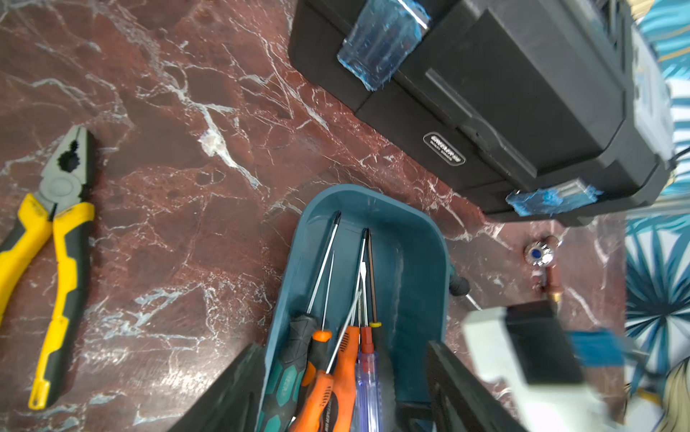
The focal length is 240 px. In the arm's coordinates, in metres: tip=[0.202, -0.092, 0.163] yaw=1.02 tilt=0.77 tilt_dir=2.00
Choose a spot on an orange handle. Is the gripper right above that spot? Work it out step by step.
Orange handle: pixel (312, 401)
Going straight down, the gripper lands at: (284, 308)
Error right in the image ≈ 0.032 m
Error up in the image ≈ -0.075 m
Image right, in the arm's axes = (cos(yaw), sin(yaw)) = (cos(1.02), sin(1.02)) = (0.523, 0.852)
Image up, in the arm's axes = (-sin(yaw), cos(yaw)) = (-0.852, 0.523)
Move = error right * image right + error up * image up = 0.032 * (0.523, 0.852) + (-0.075) * (-0.852, 0.523) = (0.081, -0.012) m
Goal = tip + move = (0.202, -0.092) + (0.081, -0.012) = (0.283, -0.104) m
Length of the move = sqrt(0.081^2 + (-0.012)^2) = 0.082 m
Lined up (within 0.02 m)? 0.082 >= 0.02, so no
